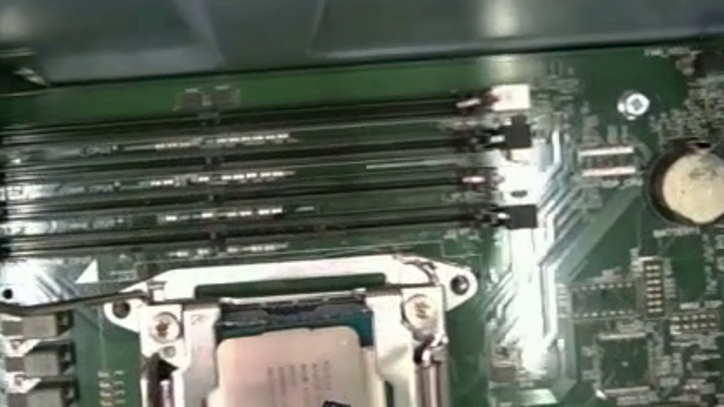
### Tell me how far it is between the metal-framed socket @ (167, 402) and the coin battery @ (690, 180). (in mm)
About 157 millimetres

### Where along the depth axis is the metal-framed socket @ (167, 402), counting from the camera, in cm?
About 19.0 centimetres

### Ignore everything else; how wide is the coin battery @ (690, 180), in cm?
About 2.3 centimetres

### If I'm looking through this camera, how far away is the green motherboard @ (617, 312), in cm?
About 19.5 centimetres

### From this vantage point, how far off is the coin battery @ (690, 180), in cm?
About 18.8 centimetres

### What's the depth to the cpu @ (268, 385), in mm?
About 186 millimetres

